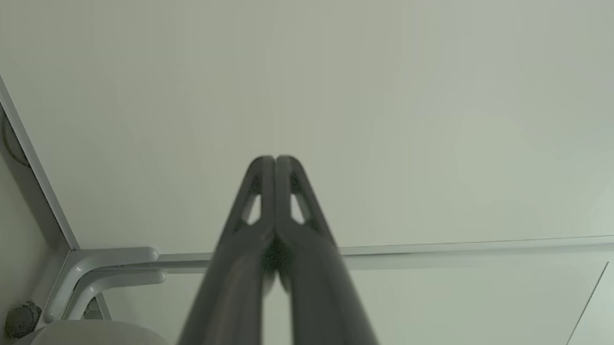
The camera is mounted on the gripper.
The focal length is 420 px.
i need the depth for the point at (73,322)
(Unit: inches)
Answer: 27.3
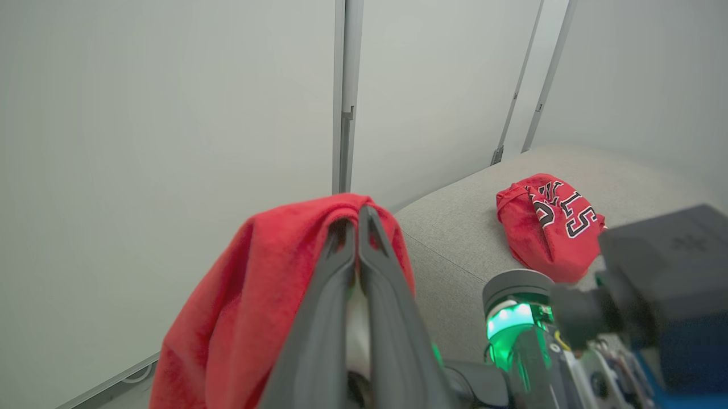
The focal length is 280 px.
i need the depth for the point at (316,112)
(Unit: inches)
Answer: 23.8
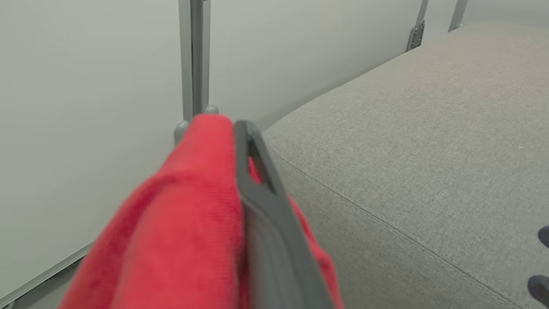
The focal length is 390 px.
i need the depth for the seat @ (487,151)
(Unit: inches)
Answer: 20.5
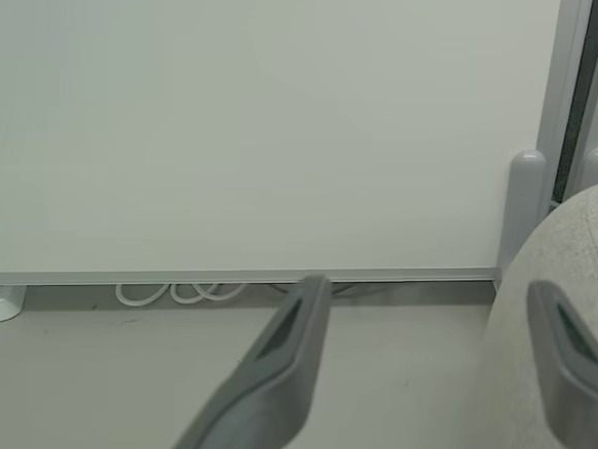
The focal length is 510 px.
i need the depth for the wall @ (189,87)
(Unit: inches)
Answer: 21.0
